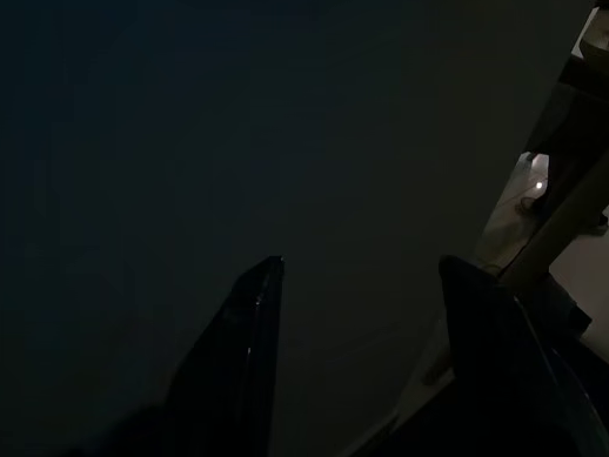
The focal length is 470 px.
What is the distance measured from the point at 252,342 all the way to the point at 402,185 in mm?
311

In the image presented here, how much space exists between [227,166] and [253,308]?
163 millimetres

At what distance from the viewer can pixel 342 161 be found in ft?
0.993

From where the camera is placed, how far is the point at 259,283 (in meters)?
0.095

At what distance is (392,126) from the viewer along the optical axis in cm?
31.4

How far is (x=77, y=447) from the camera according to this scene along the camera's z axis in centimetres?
30.3

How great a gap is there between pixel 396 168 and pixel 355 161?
0.176 ft

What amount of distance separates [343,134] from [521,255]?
27.66 inches

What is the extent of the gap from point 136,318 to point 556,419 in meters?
0.240

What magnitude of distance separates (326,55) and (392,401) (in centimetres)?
71.0

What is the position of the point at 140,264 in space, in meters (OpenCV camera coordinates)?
(-0.083, 0.018, 0.244)

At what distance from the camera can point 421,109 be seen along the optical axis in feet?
1.070

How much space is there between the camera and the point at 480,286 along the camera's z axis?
0.304 ft

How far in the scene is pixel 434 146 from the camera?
1.211 ft

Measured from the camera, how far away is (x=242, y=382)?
2.88 inches

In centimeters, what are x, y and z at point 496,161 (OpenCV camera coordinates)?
(20.0, -7.0, 47.8)

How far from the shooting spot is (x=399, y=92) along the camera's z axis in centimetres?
29.6

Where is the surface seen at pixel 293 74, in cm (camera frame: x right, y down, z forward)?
(-0.5, -7.6, 23.1)
